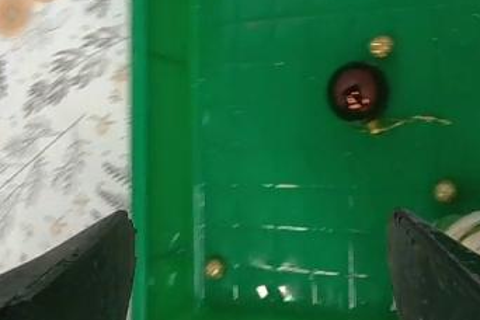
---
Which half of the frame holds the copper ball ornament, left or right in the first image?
Right
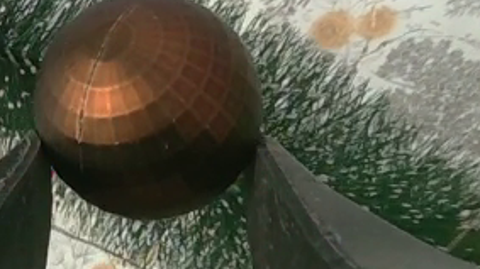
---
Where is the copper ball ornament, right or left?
Left
